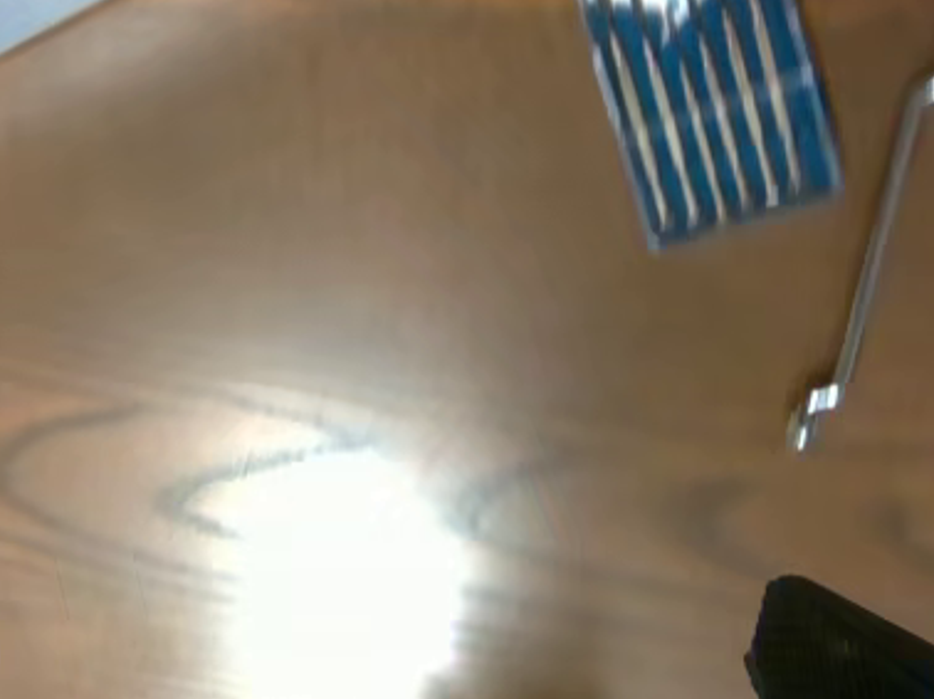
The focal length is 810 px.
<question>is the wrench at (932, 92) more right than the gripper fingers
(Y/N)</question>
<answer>Y.</answer>
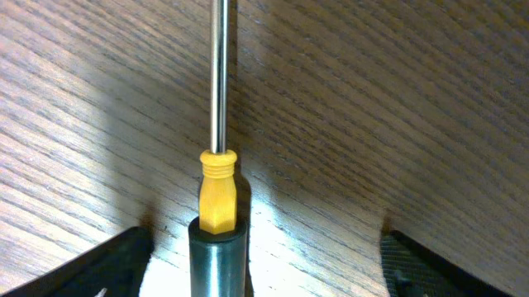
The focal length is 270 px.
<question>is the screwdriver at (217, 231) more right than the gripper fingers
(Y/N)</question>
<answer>N.</answer>
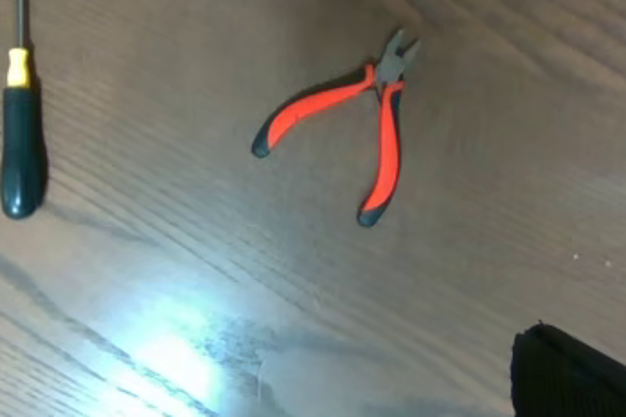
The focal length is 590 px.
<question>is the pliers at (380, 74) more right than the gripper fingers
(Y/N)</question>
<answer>Y.</answer>
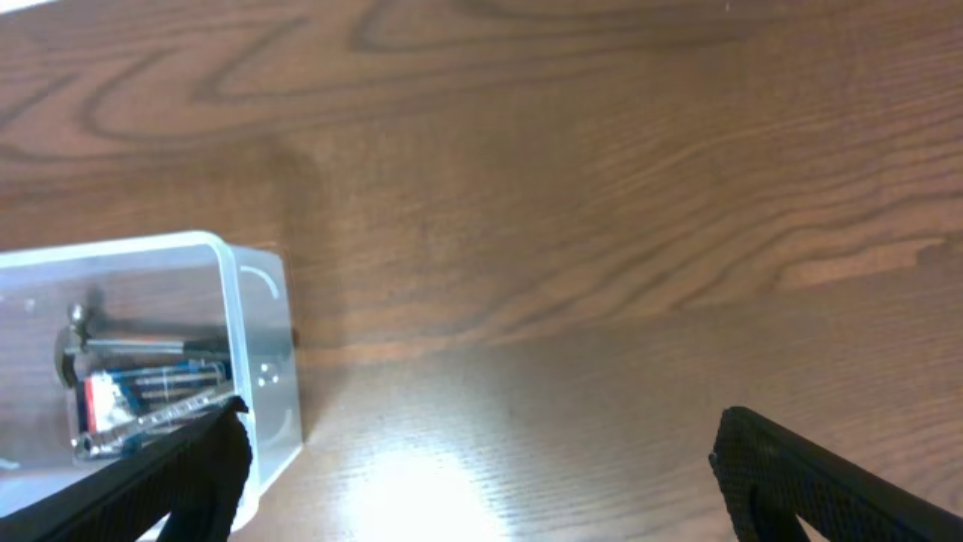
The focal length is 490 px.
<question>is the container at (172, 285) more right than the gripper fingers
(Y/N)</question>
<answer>N.</answer>
